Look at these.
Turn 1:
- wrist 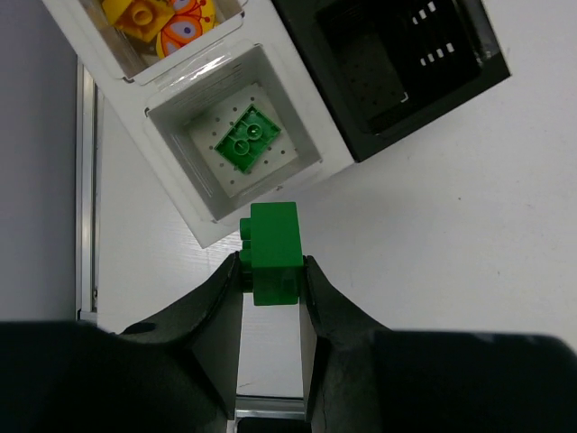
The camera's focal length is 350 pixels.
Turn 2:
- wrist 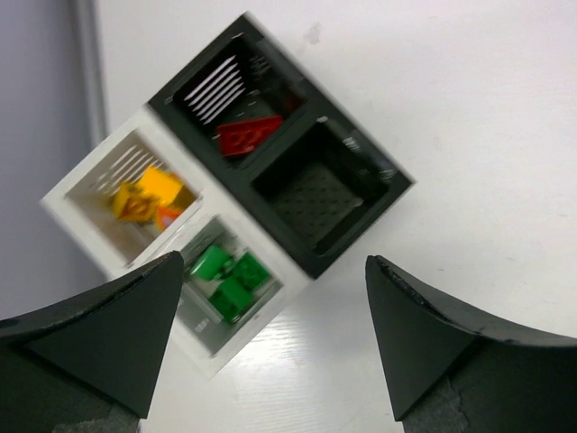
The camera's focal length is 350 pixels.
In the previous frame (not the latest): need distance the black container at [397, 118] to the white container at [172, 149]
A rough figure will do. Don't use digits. Fourteen centimetres.
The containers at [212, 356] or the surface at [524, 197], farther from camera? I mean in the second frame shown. The surface at [524, 197].
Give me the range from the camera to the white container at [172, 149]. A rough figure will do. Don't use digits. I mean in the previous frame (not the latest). Twenty-one centimetres.
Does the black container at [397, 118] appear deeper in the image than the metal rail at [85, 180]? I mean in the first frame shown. No.
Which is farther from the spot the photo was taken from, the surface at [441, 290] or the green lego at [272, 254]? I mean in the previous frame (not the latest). The surface at [441, 290].
